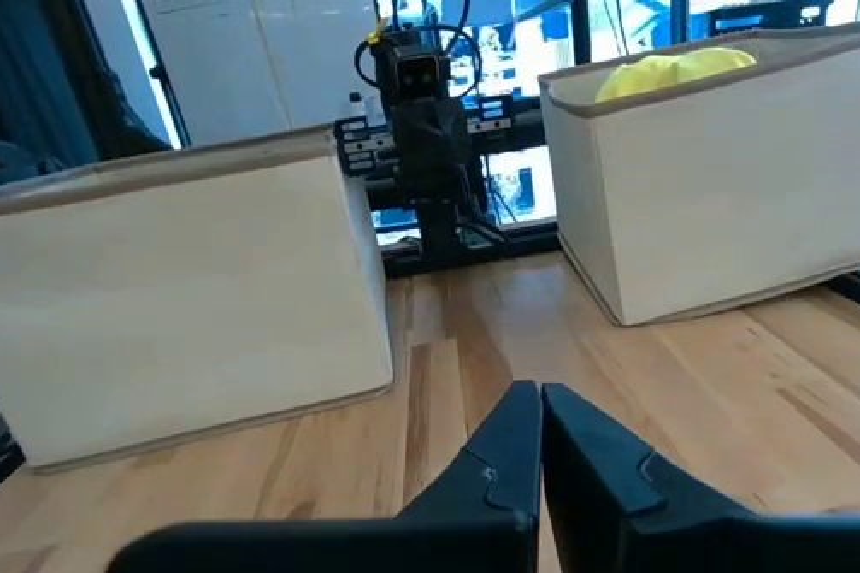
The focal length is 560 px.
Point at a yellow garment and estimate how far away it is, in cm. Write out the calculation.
Position in the image: (662, 70)
Endpoints: (602, 85), (740, 51)
Apparent size = sqrt((740 - 602)^2 + (85 - 51)^2) = 142 px
Actual size ≈ 13.3 cm
Depth = focal length * actual size / apparent size = 560 * 13.3 / 142 = 52.5 cm
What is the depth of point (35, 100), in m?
2.66
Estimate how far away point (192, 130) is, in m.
3.39
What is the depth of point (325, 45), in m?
3.24
